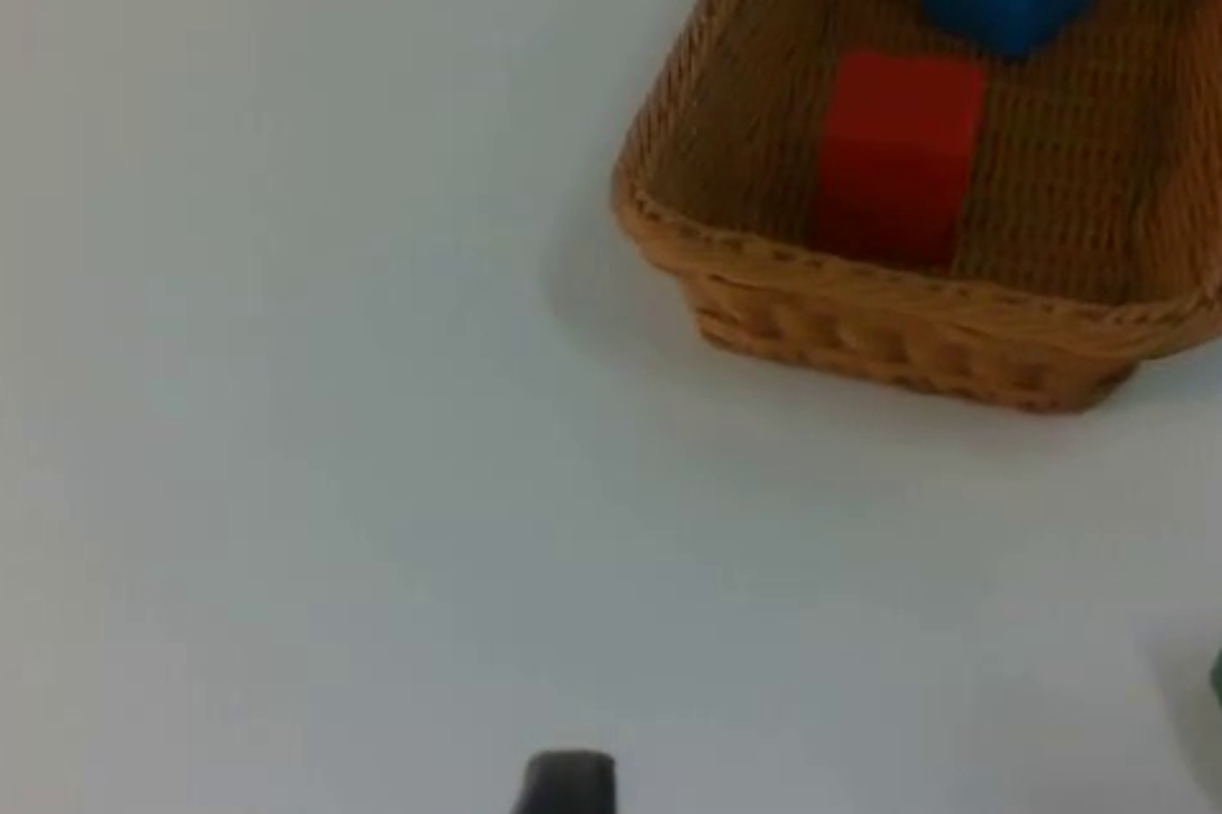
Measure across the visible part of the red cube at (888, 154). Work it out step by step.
Physical span ≈ 4.7 cm
Endpoints: (823, 143), (969, 169)
Apparent span = √((969 - 823)² + (169 - 143)²) = 148 px
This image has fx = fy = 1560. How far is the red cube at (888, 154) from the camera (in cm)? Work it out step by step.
Distance from the camera = focal length × physical span / apparent span = 1560 × 4.7 / 148 = 49.5 cm
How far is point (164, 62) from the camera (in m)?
0.662
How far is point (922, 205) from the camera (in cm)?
52.3
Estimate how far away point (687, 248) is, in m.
0.479
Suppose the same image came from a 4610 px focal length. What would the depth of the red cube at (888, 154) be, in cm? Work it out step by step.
Distance from the camera = focal length × physical span / apparent span = 4610 × 4.7 / 148 = 146.4 cm
